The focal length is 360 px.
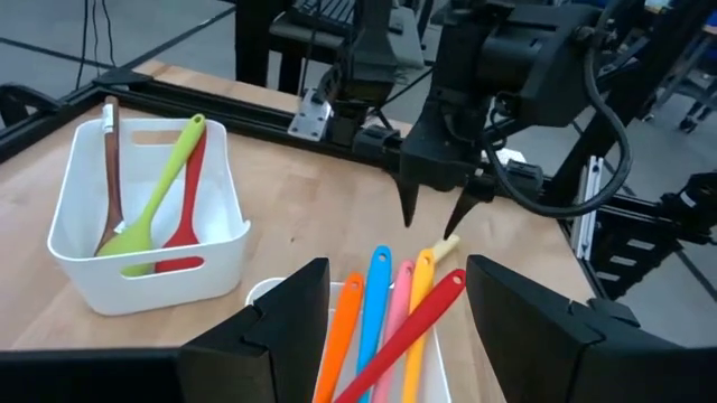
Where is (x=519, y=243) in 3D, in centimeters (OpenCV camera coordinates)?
(21.8, 5.2, 50.0)

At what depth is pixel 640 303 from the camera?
1720mm

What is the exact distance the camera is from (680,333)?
1.63m

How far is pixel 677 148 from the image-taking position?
10.471 feet

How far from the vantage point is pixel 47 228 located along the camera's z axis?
35.3 cm

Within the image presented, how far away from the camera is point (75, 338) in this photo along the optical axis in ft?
0.93

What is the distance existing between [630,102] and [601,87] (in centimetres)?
4.2

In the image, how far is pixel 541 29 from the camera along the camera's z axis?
0.811 feet

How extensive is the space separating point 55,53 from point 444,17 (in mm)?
3116

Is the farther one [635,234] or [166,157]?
[635,234]

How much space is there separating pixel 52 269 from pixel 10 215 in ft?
0.29

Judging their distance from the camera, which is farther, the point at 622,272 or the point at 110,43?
the point at 110,43

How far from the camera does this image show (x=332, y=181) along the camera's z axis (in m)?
0.52

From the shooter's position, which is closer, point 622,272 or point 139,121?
point 139,121

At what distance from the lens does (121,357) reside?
35 mm

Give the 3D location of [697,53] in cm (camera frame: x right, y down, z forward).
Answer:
(309.8, -140.7, 331.8)

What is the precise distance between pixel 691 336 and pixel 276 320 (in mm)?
2248

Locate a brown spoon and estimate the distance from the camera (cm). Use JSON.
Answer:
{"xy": [113, 174], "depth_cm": 34.7}
